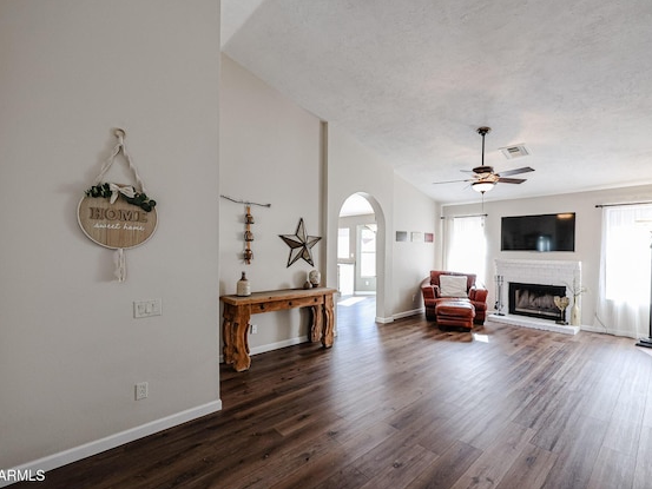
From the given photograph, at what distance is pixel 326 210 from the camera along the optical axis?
4.88m

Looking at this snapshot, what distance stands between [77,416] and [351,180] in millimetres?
4335

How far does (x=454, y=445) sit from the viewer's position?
2.20 m

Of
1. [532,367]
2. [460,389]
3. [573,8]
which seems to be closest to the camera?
[573,8]

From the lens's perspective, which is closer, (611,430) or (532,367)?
(611,430)

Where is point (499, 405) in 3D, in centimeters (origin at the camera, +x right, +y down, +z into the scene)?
(156, 145, 276)

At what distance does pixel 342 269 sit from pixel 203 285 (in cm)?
738

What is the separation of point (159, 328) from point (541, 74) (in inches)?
160

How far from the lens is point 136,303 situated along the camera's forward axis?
7.54 feet

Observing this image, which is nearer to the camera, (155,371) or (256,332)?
(155,371)

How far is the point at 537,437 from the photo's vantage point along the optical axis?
89.9 inches

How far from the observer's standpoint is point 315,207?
4.86 meters

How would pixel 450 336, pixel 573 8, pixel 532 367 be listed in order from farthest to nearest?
pixel 450 336 → pixel 532 367 → pixel 573 8

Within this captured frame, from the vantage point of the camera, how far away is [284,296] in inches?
156

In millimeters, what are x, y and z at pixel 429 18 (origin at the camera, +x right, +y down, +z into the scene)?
(890, -1931, 2671)

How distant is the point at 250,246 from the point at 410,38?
291cm

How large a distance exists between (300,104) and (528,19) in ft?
9.53

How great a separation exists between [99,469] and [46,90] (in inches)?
92.4

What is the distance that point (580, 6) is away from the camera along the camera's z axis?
88.8 inches

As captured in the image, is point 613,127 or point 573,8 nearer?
point 573,8

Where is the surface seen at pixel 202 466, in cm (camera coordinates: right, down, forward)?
(-78, 141, 203)

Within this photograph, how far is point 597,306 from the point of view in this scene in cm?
529

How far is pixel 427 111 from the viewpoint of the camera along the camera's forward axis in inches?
156
